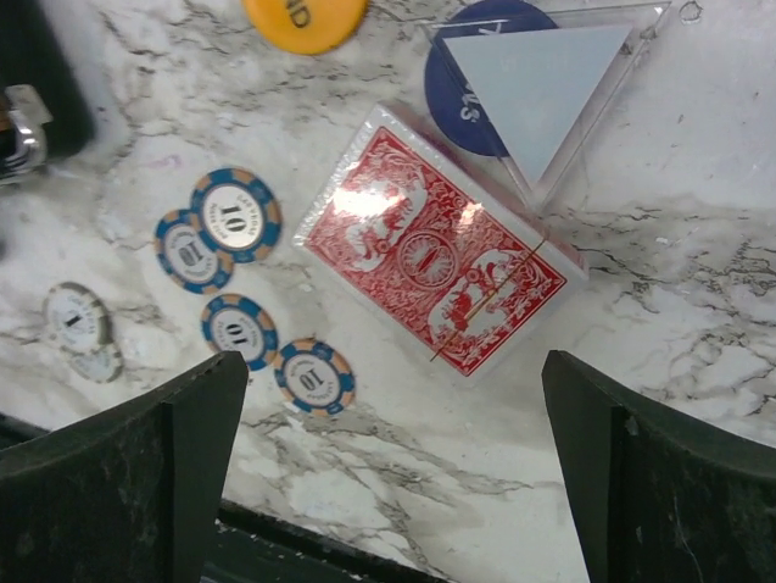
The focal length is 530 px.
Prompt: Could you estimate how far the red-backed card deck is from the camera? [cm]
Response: 18.7 centimeters.

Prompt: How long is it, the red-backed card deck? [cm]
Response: 9.0 centimeters.

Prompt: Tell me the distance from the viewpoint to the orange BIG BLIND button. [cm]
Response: 18.3 centimeters.

